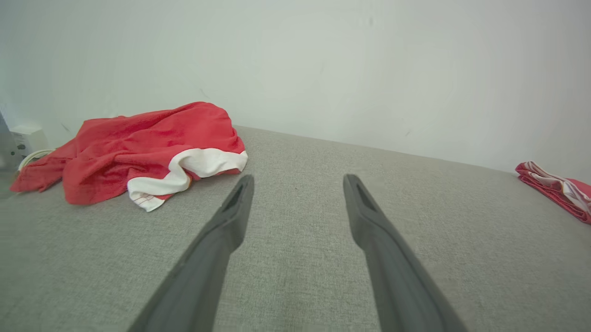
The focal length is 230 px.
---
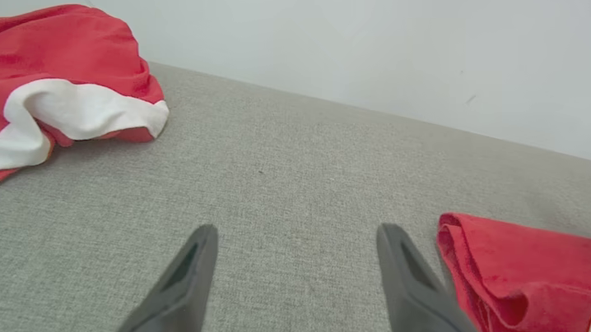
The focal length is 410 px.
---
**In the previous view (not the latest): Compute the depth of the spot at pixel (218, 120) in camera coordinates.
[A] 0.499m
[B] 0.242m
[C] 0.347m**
C

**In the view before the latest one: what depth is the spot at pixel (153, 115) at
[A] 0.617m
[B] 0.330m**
B

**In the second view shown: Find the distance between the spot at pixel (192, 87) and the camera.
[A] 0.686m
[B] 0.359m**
B

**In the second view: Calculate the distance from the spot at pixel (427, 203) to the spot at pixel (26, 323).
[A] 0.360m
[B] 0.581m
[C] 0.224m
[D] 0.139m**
C

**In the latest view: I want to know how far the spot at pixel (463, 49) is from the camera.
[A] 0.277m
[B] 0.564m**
B

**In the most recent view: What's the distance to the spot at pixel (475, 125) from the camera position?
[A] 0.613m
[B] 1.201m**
A

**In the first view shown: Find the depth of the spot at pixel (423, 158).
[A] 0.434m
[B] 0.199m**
A

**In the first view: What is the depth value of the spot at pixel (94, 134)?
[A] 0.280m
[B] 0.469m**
A

